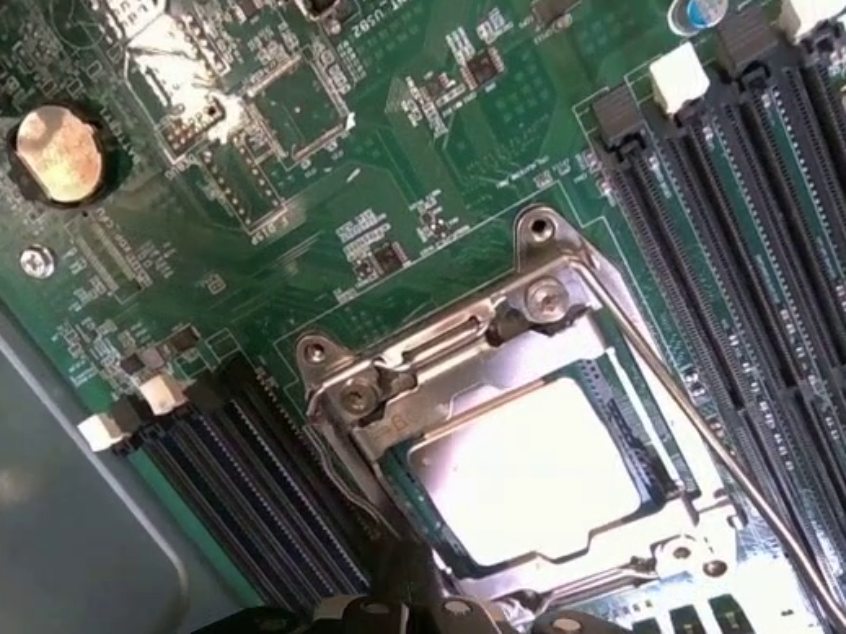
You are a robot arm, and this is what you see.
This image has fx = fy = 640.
Is the round coin battery less wide than 39 mm?
yes
What horizontal direction, left or right, takes the round coin battery to the cpu cover seen at (478, 349) in this picture?
right
Which way in the image, up or down, should the robot move the round coin battery to put it at the cpu cover seen at (478, 349)?
down
